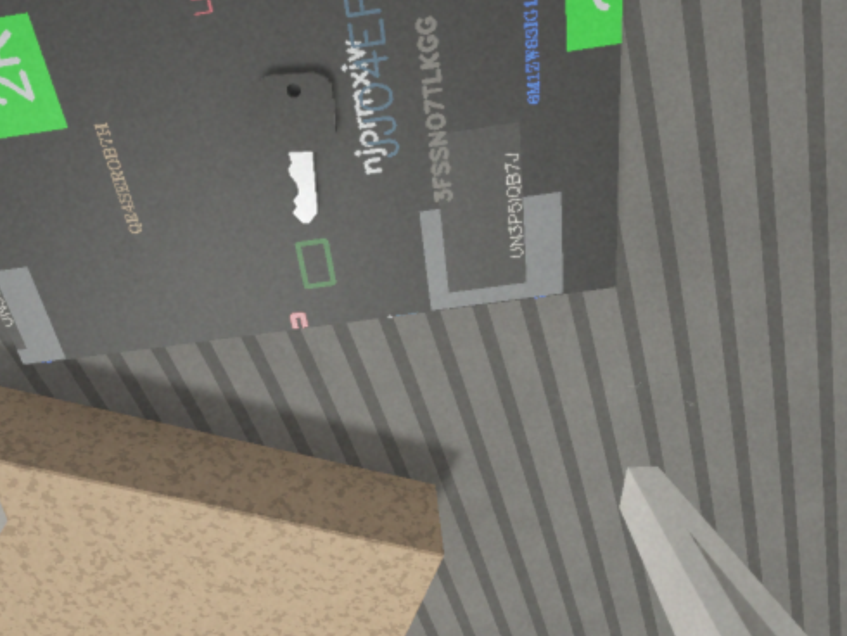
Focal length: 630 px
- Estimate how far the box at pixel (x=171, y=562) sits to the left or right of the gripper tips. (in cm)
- left 6.6 cm
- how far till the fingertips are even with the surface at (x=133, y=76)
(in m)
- 0.123 m
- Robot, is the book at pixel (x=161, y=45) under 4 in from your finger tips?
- no
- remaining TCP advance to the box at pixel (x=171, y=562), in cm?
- 10.1 cm
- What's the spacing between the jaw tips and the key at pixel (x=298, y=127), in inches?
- 4.8 in
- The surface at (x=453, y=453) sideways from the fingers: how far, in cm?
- right 4.3 cm
